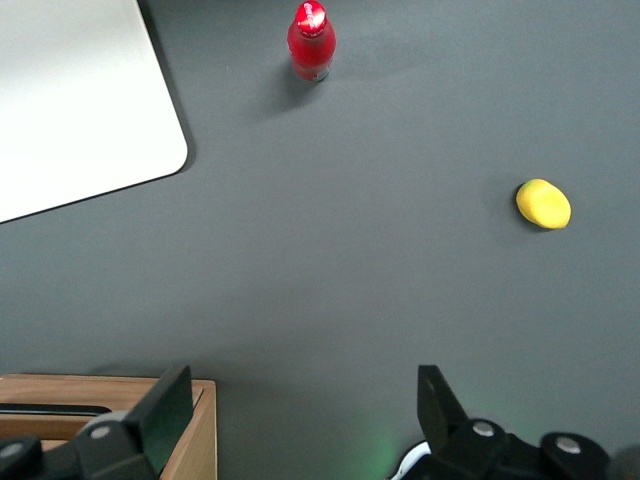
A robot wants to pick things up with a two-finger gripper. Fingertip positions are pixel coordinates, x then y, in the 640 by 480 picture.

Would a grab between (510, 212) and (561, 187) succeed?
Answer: Yes

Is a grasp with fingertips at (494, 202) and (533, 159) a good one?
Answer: No

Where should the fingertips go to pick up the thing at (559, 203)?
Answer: [[517, 224], [555, 182]]

